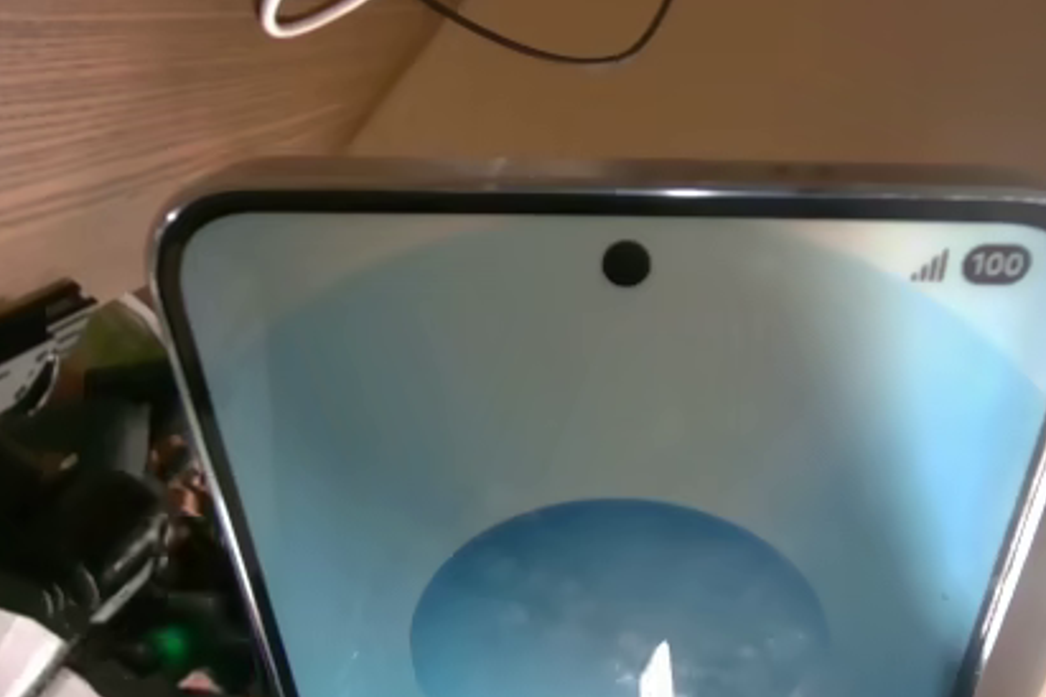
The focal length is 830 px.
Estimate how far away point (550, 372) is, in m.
0.064
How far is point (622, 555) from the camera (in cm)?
7.3
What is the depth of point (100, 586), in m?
0.435
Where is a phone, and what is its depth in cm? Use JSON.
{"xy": [634, 410], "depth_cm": 6.6}
